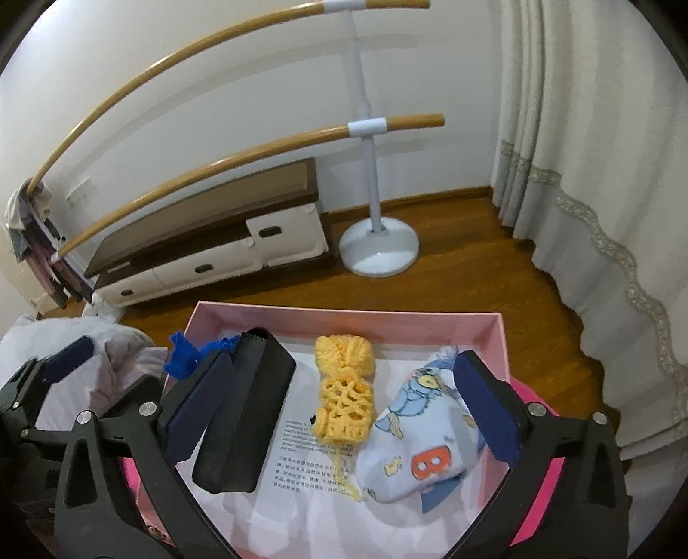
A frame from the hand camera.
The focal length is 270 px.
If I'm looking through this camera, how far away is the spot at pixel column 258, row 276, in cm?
138.6 centimetres
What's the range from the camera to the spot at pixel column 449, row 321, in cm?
20.3 centimetres
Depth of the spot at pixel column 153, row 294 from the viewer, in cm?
125.1 centimetres
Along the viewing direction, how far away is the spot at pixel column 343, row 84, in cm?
95.3 centimetres
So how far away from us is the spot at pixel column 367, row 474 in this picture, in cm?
13.5 centimetres
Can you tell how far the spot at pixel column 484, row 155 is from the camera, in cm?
128.3 centimetres
